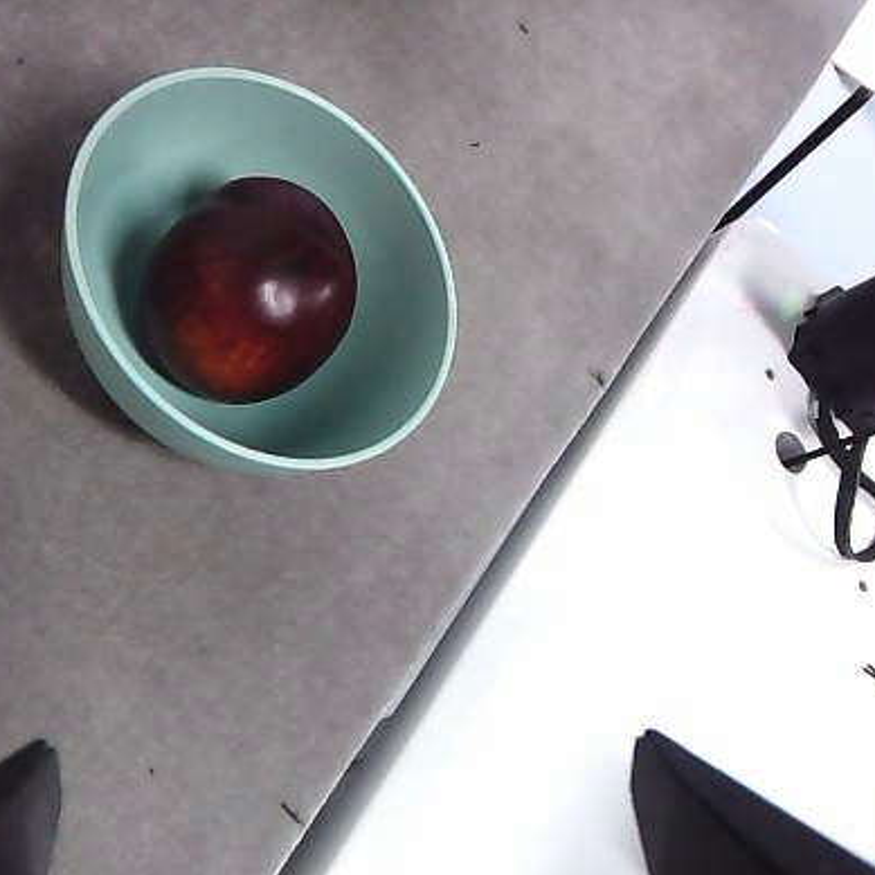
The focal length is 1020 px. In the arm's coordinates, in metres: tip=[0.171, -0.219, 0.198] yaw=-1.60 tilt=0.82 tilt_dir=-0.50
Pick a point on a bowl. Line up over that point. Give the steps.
Bowl: at (113, 248)
Where the gripper would land: (61, 837)
Offset right in the image ≈ -0.004 m
Offset up in the image ≈ 0.172 m
Image right, in the arm's axes = (cos(yaw), sin(yaw)) = (cos(-1.60), sin(-1.60)) = (-0.029, -1.000)
Image up, in the arm's axes = (-sin(yaw), cos(yaw)) = (1.000, -0.029)
Move = offset right · image right + offset up · image up = -0.004 · (-0.029, -1.000) + 0.172 · (1.000, -0.029) = (0.172, -0.001) m
New position = tip + move = (0.171, -0.219) + (0.172, -0.001) = (0.343, -0.220) m
Length of the move = √(0.172² + (-0.001)²) = 0.172 m
Lined up before the move (within 0.02 m)? 0.172 ≥ 0.02, so no
